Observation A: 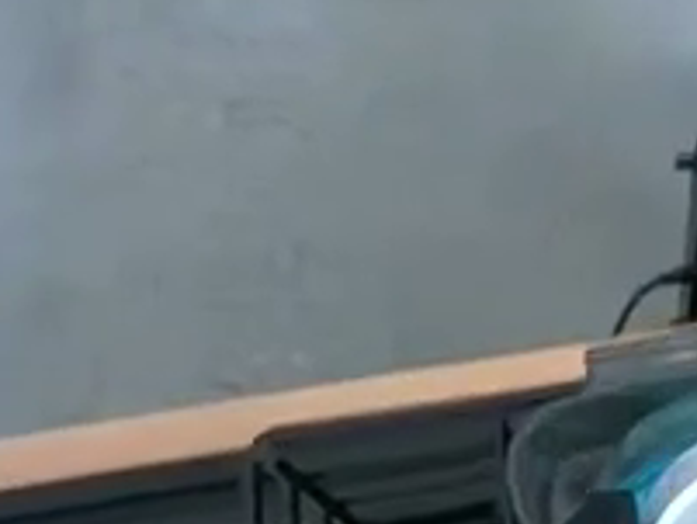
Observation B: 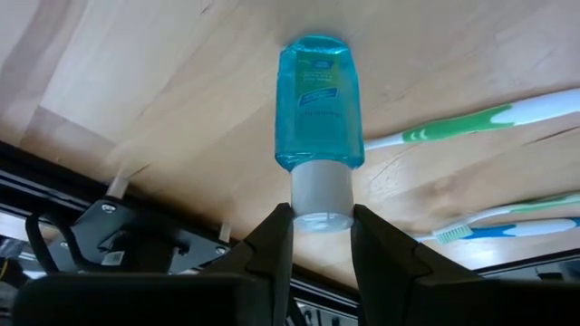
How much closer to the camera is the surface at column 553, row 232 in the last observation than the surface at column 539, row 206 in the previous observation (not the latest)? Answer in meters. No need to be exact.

1.0 metres

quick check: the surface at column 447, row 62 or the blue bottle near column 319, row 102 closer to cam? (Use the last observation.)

the blue bottle near column 319, row 102

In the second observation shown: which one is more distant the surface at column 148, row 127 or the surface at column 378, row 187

the surface at column 378, row 187

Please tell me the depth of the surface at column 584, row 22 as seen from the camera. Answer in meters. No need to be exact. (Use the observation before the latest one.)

1.3 metres

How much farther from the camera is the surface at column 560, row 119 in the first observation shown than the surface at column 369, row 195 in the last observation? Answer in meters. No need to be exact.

1.0 metres

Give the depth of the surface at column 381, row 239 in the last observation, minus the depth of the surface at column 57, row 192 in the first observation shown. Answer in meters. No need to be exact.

-1.3 metres

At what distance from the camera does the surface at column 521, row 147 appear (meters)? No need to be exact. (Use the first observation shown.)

1.3 metres

